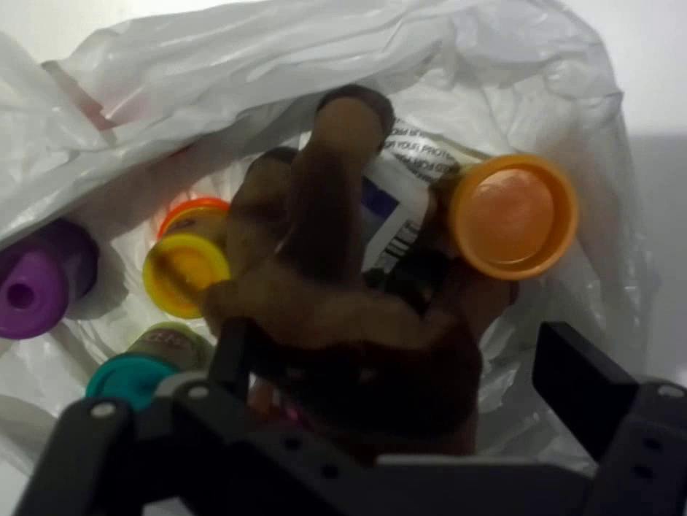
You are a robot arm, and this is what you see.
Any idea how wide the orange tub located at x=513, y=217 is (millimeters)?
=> Probably around 51 mm.
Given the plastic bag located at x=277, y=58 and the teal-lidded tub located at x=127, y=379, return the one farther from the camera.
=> The teal-lidded tub is the more distant one.
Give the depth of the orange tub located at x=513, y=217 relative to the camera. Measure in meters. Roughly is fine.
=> About 0.21 m from the camera.
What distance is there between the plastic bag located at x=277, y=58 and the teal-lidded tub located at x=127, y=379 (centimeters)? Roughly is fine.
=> roughly 15 cm
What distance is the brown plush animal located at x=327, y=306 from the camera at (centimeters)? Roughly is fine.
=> The depth is 16 cm.
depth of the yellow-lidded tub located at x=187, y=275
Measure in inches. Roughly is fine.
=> Looks like 9 in.
